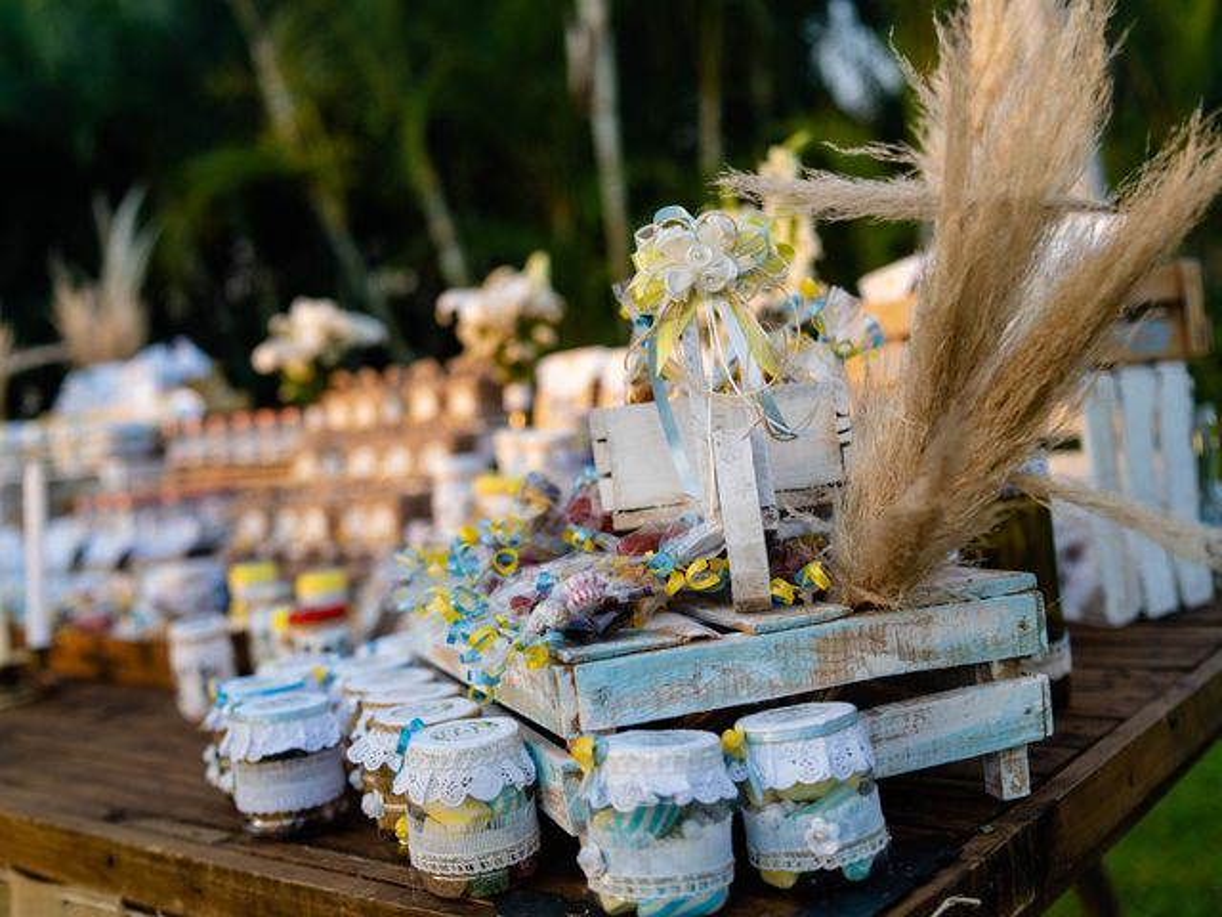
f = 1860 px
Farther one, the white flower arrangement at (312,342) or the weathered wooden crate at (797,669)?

the white flower arrangement

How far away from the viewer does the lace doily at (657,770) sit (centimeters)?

91.7 centimeters

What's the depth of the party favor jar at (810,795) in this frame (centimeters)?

93.8 centimeters

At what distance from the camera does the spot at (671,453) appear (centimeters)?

106.5 centimeters

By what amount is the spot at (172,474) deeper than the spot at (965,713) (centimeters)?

147.2 centimeters

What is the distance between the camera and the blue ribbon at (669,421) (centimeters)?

105.6 centimeters

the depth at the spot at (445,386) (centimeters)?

210.9 centimeters

